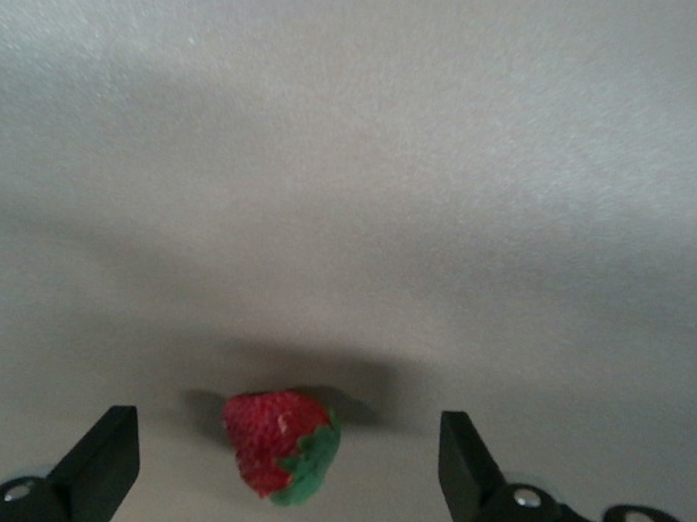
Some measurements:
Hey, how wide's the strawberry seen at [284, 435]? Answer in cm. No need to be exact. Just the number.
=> 3
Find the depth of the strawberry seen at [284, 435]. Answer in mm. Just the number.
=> 147
